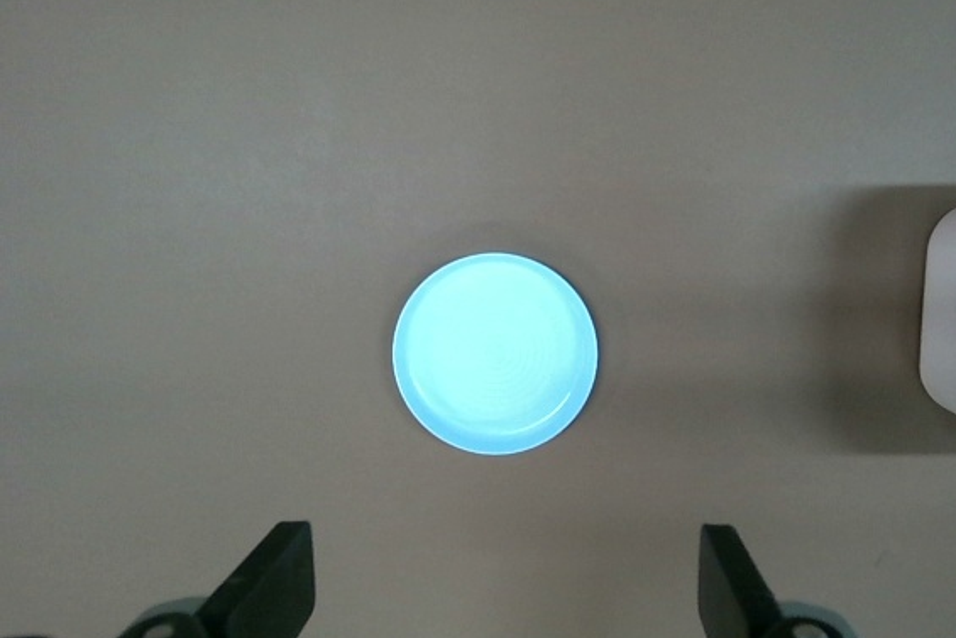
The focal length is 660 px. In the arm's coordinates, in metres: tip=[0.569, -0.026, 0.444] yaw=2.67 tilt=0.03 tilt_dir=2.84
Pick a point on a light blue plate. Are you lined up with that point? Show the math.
Light blue plate: at (494, 356)
Where the gripper would land: (521, 341)
Offset right in the image ≈ -0.025 m
Offset up in the image ≈ -0.014 m
Image right, in the arm's axes = (cos(yaw), sin(yaw)) = (cos(2.67), sin(2.67)) = (-0.891, 0.454)
Image up, in the arm's axes = (-sin(yaw), cos(yaw)) = (-0.454, -0.891)
Move = offset right × image right + offset up × image up = -0.025 × (-0.891, 0.454) + (-0.014) × (-0.454, -0.891) = (0.029, 0.001) m
Target = tip + move = (0.569, -0.026) + (0.029, 0.001) = (0.598, -0.025) m
Distance to move = √(0.029² + 0.001²) = 0.029 m
Lined up (within 0.02 m)? 0.029 ≥ 0.02, so no
